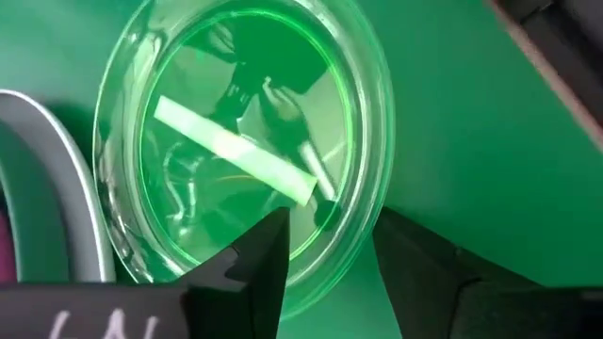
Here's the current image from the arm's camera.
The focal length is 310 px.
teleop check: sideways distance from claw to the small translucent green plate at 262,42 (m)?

0.027 m to the left

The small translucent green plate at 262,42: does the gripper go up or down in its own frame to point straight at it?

up

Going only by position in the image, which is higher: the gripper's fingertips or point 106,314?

the gripper's fingertips

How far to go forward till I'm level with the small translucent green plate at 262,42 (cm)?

4.0 cm

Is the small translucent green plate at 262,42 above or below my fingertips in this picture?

above

